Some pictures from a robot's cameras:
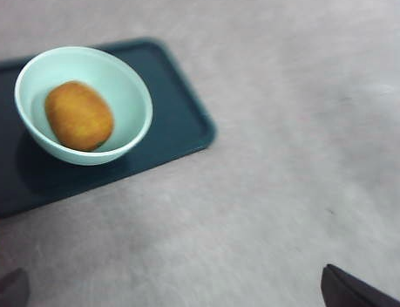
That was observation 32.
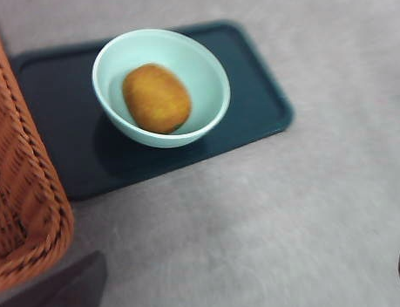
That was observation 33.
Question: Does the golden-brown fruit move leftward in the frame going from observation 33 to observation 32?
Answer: yes

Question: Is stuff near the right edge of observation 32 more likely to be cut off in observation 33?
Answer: yes

